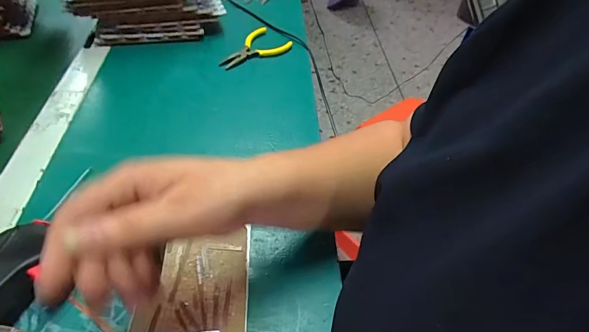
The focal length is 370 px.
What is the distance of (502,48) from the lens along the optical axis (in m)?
0.21

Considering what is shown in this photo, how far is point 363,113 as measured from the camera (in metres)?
1.89

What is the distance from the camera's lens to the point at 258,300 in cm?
32.1

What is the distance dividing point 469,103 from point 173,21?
50.3 cm

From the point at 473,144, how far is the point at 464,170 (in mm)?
16

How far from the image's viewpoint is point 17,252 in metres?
0.29

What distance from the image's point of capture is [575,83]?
0.547ft

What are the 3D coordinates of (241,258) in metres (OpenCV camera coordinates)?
(-0.048, 0.082, 0.336)

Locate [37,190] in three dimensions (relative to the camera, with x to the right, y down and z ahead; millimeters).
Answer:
(-259, 25, 377)

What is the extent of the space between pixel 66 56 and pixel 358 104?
4.904 ft

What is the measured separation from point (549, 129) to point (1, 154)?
49.6cm

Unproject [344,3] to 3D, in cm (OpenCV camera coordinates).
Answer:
(36.2, -118.3, 272.6)

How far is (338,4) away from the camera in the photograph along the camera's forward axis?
2.67 meters

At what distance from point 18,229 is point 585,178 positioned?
15.34 inches

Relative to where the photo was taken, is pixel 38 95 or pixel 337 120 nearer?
pixel 38 95

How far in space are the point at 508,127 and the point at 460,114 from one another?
0.03 meters

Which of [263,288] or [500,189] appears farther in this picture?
[263,288]

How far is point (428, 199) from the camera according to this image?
19.1cm

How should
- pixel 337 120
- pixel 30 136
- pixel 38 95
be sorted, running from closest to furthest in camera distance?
pixel 30 136, pixel 38 95, pixel 337 120

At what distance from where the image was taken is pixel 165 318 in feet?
0.95

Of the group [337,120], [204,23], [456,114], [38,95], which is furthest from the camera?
[337,120]

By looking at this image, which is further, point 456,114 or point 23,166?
point 23,166

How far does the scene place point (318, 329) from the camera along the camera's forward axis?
311 millimetres
